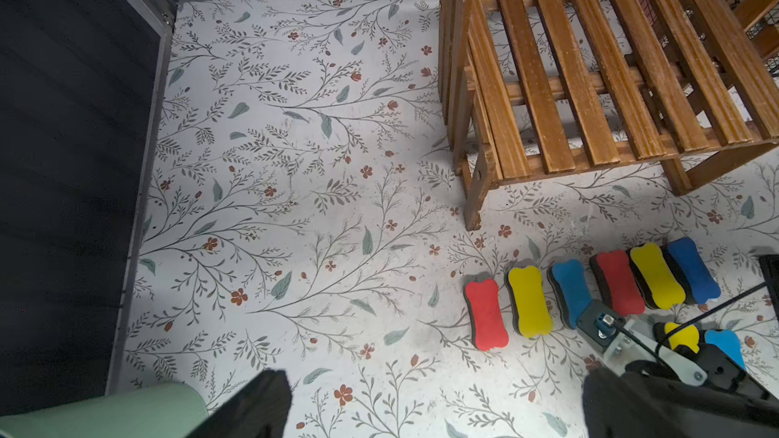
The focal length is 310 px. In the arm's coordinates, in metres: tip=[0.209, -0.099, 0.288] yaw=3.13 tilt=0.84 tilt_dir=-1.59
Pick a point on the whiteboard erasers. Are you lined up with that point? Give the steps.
Whiteboard erasers: pixel (529, 301)
Where the gripper would land if lowered vertically: (428, 350)
Gap right in the image ≈ 0.113 m
Gap up in the image ≈ 0.048 m
Image right, in the arm's axes = (cos(yaw), sin(yaw)) = (cos(3.13), sin(3.13)) = (-1.000, 0.012)
Image up, in the arm's axes = (-sin(yaw), cos(yaw)) = (-0.012, -1.000)
Move = gap right · image right + gap up · image up = 0.113 · (-1.000, 0.012) + 0.048 · (-0.012, -1.000) = (-0.114, -0.047) m
Goal = tip + move = (0.209, -0.099) + (-0.114, -0.047) = (0.095, -0.146) m
Distance to move = √((-0.114)² + (-0.047)²) = 0.123 m
Lined up (within 0.02 m)? 0.123 ≥ 0.02, so no
